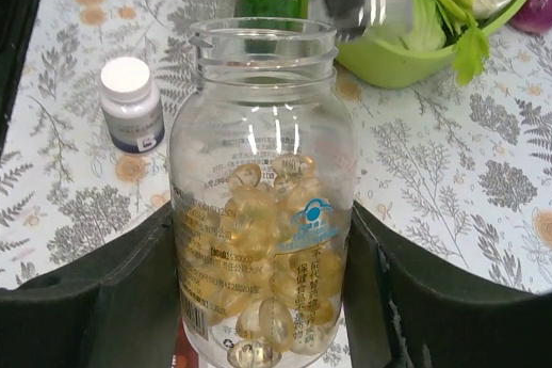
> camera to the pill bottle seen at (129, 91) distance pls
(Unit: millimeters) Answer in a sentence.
Along the camera's viewing axis, the pill bottle seen at (129, 91) is 327 mm out.
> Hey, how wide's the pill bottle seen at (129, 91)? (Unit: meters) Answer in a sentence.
The physical width of the pill bottle seen at (129, 91) comes out to 0.047 m.
